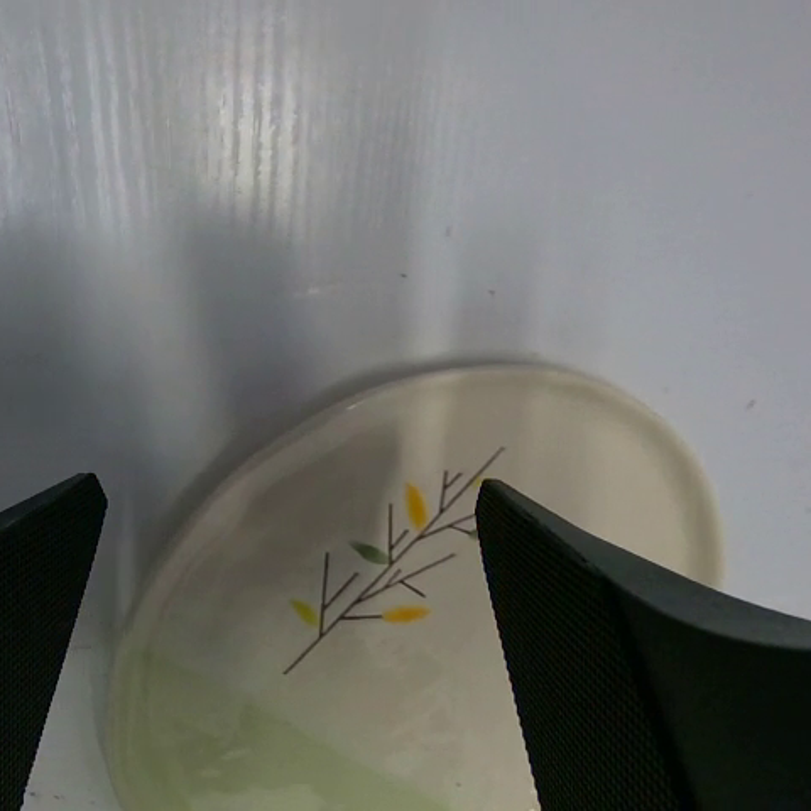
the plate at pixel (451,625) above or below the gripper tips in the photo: Below.
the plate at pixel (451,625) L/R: Right.
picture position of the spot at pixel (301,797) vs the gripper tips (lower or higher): Lower.
